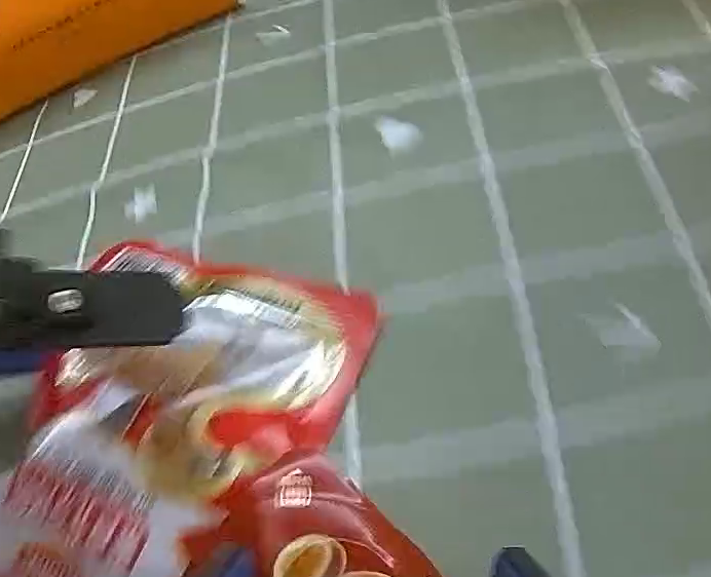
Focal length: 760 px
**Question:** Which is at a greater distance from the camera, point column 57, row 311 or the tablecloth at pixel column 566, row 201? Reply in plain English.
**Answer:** The tablecloth at pixel column 566, row 201, by depth.

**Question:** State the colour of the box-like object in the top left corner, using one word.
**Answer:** Orange

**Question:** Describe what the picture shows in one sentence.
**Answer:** Shiny red and white snack packaging lies near a dark gripper part on a green surface with pale lines and small white shapes, with an orange object in the top left corner.

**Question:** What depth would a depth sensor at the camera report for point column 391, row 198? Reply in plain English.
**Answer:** 24.5 centimeters or so.

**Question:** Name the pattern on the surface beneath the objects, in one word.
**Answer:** Grid

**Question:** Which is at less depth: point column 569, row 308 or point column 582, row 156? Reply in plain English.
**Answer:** Point column 569, row 308, I think.

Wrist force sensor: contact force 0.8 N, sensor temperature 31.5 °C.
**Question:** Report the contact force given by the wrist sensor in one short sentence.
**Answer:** The contact force is 0.8 N.

